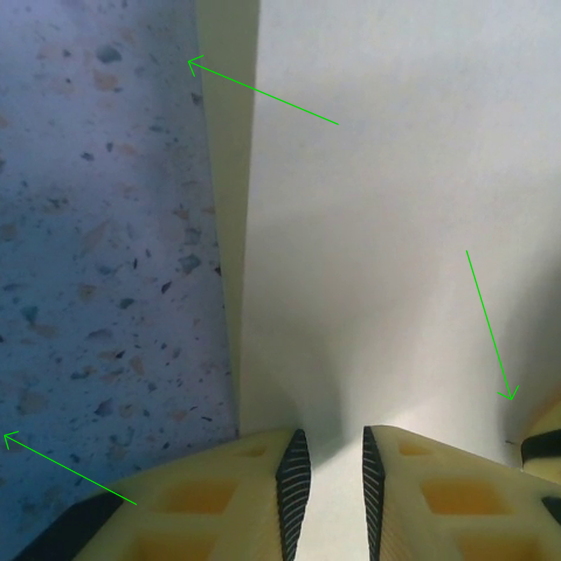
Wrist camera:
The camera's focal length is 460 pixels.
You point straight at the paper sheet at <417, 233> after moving 18 mm to the right and 39 mm up.
